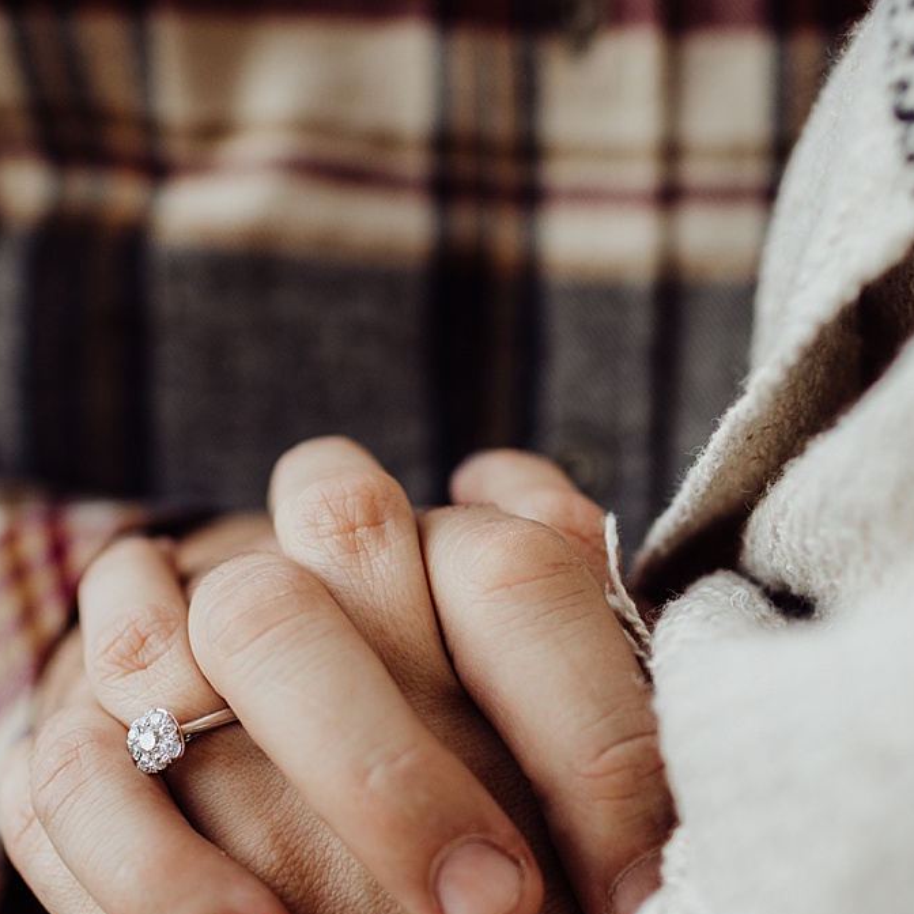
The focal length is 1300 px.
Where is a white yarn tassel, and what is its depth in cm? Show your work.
Position in the image: (624, 596)
Endpoints: (604, 514), (645, 667)
Size in the image = sqrt((645 - 604)^2 + (667 - 514)^2) = 158 px
Physical size: about 2.2 cm
Distance = focal length * physical size / size in the image = 1300 * 2.2 / 158 = 18.1 cm
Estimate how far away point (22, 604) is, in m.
0.250
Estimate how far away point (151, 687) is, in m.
0.185
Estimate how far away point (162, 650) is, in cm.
18.8
